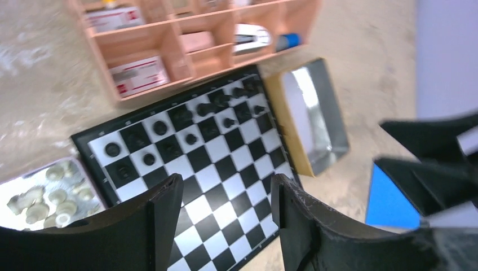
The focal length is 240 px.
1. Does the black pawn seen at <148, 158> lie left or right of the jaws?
left
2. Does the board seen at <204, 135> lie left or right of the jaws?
left
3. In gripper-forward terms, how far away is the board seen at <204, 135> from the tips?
15.4 cm
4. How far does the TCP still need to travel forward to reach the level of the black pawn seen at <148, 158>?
10.6 cm
